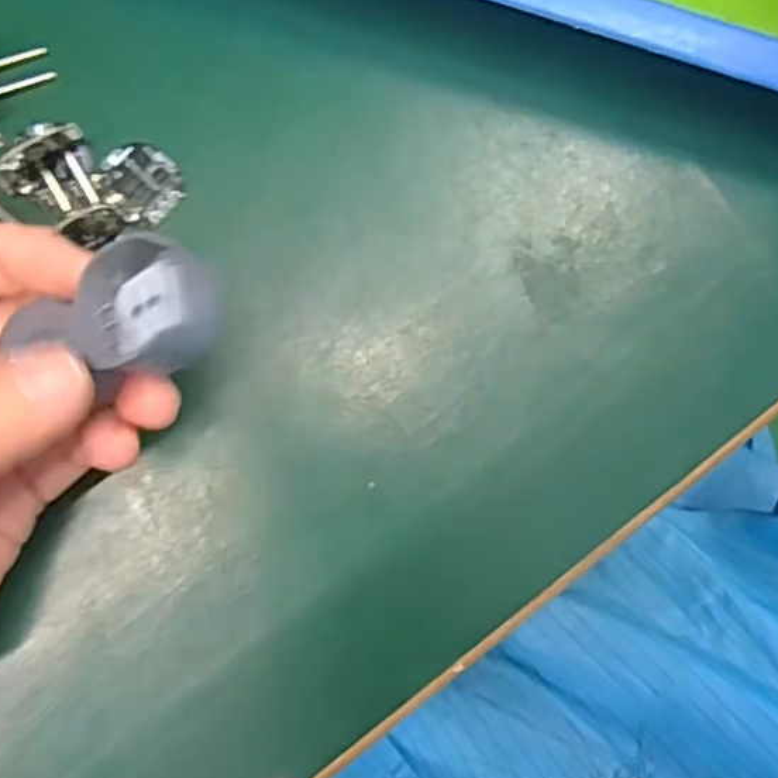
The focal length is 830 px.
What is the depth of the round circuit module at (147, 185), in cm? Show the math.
Endpoints: (109, 152), (171, 213)
True span ≈ 2.5 cm
Span in the image = √((171 - 109)² + (213 - 152)²) = 87 px
Distance = focal length × true span / span in the image = 830 × 2.5 / 87 = 23.9 cm
